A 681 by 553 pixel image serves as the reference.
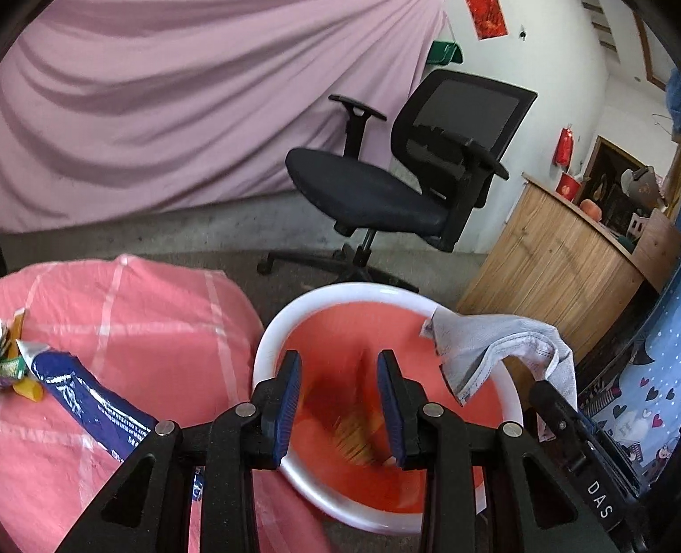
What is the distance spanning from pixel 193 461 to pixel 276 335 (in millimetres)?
173

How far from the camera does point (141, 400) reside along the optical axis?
0.124 m

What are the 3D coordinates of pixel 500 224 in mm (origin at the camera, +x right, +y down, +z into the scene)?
(1300, -439, 1918)

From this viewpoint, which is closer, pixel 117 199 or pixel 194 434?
pixel 194 434

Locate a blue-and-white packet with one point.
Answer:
[87, 398]

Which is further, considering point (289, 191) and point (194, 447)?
point (289, 191)

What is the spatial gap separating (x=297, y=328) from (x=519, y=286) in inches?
23.44

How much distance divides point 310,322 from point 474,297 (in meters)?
0.594

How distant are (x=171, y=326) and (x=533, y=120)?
2236 millimetres

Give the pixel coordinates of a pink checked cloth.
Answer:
(158,327)

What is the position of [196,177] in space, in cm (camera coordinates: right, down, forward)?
(-46.3, -32.8, 75.6)

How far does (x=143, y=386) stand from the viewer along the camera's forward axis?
0.437 feet

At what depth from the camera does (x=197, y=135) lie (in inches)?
27.05

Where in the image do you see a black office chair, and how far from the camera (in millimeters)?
[383, 194], 610 millimeters

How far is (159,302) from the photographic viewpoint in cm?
19.8

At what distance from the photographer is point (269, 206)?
1046mm

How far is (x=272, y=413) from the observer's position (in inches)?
2.86

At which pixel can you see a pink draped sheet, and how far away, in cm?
(180,101), 59.4 cm

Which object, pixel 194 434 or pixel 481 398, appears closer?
pixel 194 434

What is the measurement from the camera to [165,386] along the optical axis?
0.465 ft

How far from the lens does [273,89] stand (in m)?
0.717
